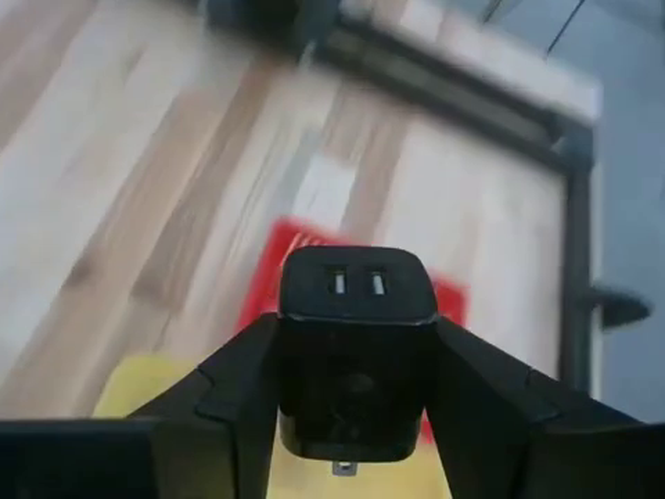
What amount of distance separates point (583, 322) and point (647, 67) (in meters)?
2.586

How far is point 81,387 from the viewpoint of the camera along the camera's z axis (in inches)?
11.10

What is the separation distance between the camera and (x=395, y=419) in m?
0.099

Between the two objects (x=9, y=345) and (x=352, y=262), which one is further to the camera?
(x=9, y=345)

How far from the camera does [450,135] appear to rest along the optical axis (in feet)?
1.584

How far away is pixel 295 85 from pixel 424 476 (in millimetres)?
359

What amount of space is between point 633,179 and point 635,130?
0.988 feet

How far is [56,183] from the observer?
0.326 meters

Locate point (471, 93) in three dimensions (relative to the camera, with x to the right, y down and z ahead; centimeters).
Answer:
(15.4, -17.3, 51.0)

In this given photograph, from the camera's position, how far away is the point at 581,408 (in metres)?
0.064

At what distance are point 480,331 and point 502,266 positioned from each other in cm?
7.4

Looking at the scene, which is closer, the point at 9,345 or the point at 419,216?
the point at 9,345

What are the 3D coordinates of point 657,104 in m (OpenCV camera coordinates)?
(1.577, -0.705, 2.271)

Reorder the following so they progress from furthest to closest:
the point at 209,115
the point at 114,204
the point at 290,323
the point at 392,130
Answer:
the point at 392,130 > the point at 209,115 > the point at 114,204 > the point at 290,323

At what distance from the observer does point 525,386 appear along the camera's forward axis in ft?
0.233

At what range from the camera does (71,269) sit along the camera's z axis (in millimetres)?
307

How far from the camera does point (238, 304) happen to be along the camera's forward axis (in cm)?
33.7
